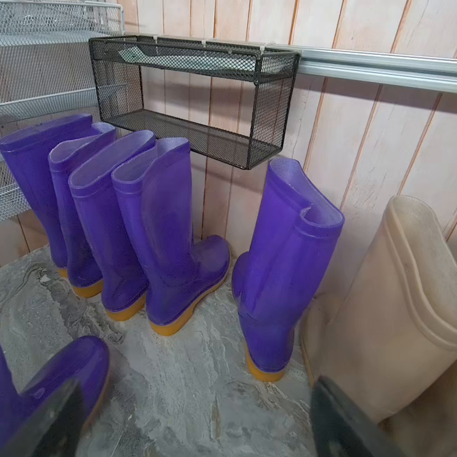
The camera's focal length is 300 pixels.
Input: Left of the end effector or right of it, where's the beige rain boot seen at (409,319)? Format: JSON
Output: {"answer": "right"}
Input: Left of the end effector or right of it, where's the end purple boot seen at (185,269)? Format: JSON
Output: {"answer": "left"}
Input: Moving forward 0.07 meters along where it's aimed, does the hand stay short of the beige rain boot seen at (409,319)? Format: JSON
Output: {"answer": true}
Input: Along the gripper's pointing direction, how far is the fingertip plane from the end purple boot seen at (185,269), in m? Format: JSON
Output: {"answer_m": 0.331}
